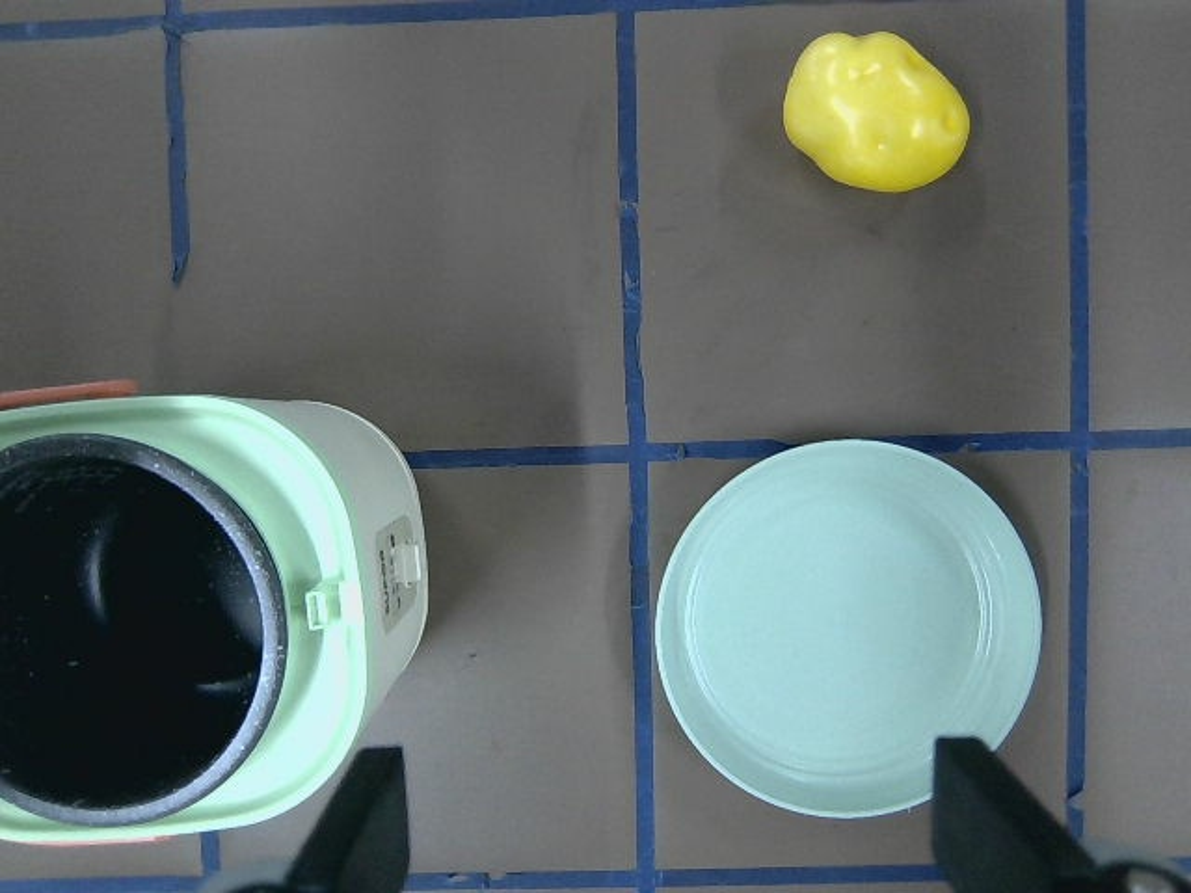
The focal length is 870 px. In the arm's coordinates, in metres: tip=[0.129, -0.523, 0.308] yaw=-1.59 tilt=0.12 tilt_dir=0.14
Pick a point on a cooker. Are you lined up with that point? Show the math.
Cooker: pixel (356, 560)
Spot straight below the gripper: (635, 554)
Offset right in the image: about -0.104 m
Offset up in the image: about 0.019 m
Image right, in the arm's axes = (cos(yaw), sin(yaw)) = (cos(-1.59), sin(-1.59)) = (-0.019, -1.000)
Image up, in the arm's axes = (-sin(yaw), cos(yaw)) = (1.000, -0.019)
Move = offset right * image right + offset up * image up = -0.104 * (-0.019, -1.000) + 0.019 * (1.000, -0.019) = (0.021, 0.104) m
Goal = tip + move = (0.129, -0.523) + (0.021, 0.104) = (0.150, -0.419) m
Length of the move = sqrt(0.021^2 + 0.104^2) = 0.106 m
Lined up (within 0.02 m)? 0.106 >= 0.02, so no
